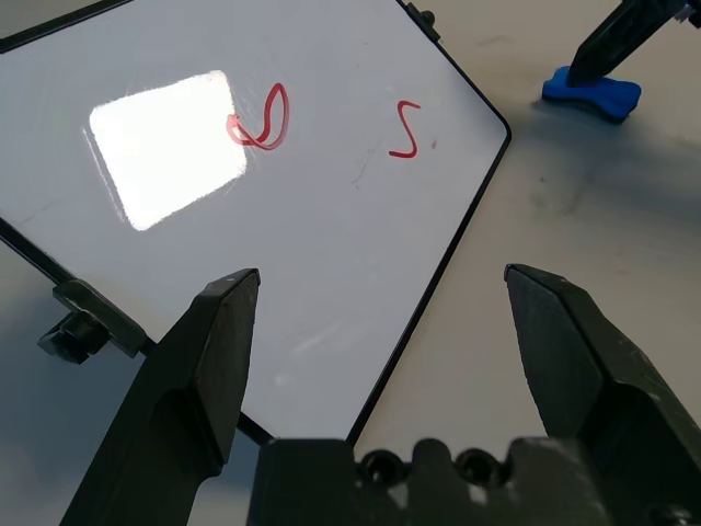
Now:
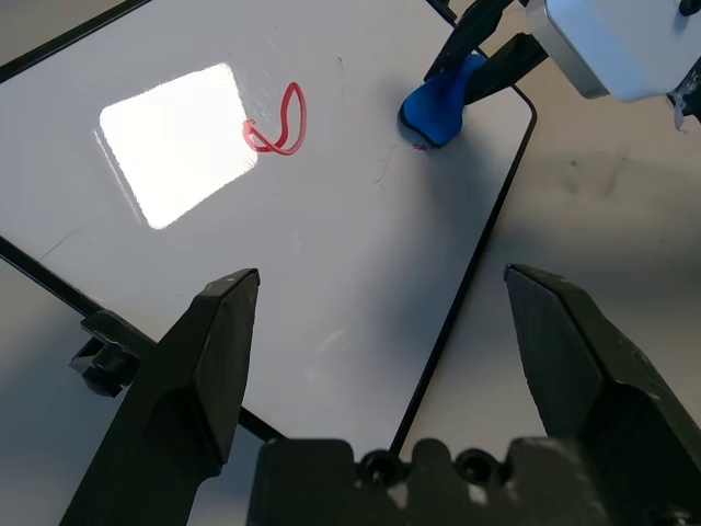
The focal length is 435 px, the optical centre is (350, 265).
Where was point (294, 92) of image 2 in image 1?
[278, 92]
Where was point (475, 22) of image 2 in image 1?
moved
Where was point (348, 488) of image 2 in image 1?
on the gripper
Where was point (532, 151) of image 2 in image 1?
[505, 167]
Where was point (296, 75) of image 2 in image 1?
[281, 76]
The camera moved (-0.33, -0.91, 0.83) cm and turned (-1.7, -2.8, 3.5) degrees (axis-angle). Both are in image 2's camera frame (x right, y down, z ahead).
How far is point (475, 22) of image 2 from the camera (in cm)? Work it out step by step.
In image 1: it moved, so can't triangulate
Depth by eye ≈ 23.0 cm
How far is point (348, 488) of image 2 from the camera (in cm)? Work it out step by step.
In image 1: it moves with the camera, so can't triangulate
Depth by eye ≈ 6.1 cm
